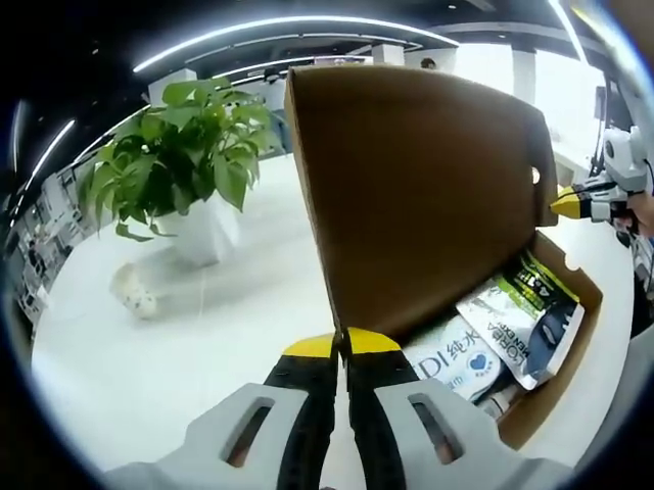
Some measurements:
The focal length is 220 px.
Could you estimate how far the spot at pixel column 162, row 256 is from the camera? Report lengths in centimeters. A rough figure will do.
38 centimeters

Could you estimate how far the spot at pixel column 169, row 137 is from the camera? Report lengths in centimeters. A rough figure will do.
19 centimeters

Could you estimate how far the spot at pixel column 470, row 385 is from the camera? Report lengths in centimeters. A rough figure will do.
12 centimeters

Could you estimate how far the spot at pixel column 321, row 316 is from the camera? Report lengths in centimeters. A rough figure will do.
26 centimeters

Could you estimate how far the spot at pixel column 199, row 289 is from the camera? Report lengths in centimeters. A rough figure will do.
30 centimeters

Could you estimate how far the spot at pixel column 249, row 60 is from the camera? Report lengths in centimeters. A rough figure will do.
409 centimeters

